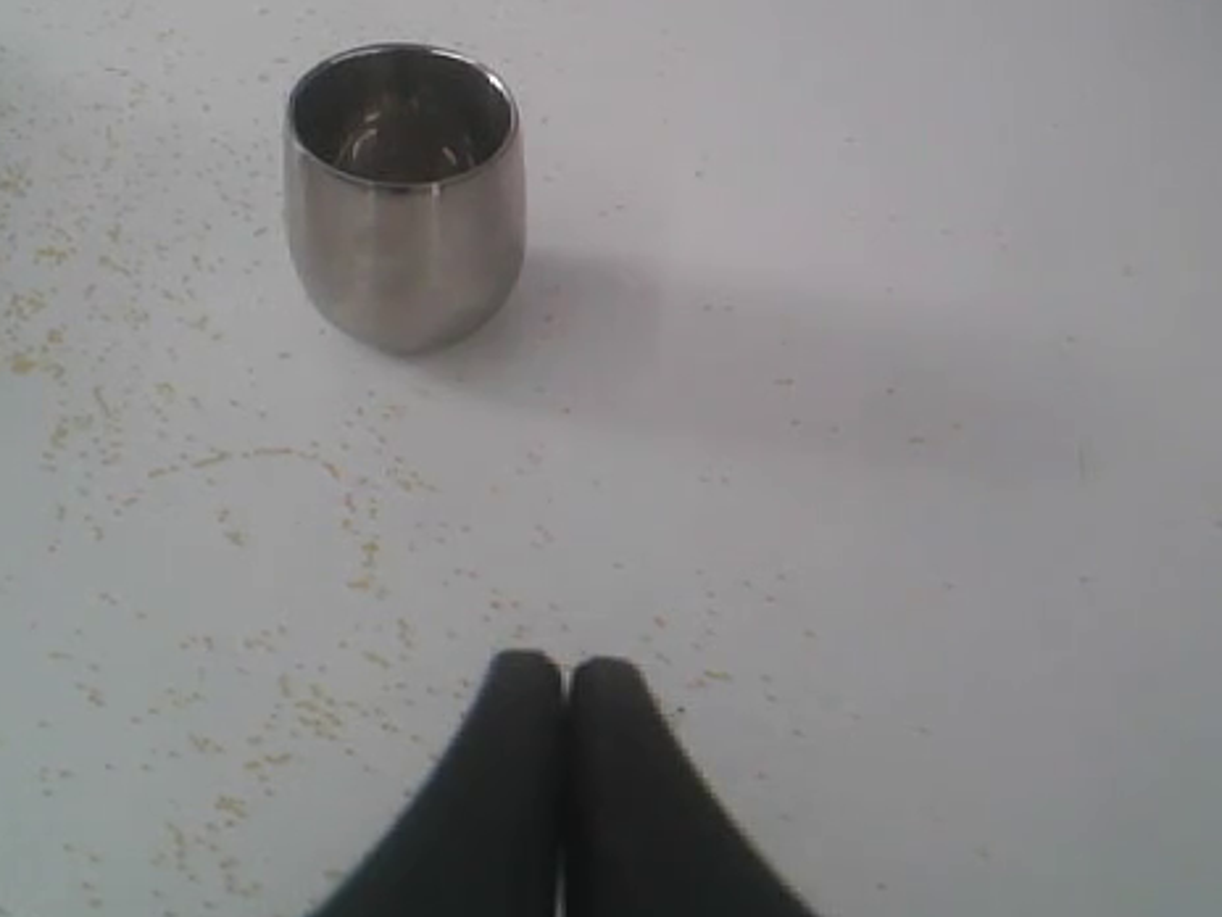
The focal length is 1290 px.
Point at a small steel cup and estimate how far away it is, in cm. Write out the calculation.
Position in the image: (406, 204)
Edge pixels: (404, 46), (404, 354)
Size in pixels = 354 - 46 = 308 px
Physical size ≈ 9.4 cm
Depth = focal length · physical size / size in pixels = 1290 · 9.4 / 308 = 39.4 cm
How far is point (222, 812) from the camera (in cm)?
32.2
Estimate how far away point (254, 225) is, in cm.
45.6
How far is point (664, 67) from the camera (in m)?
0.53
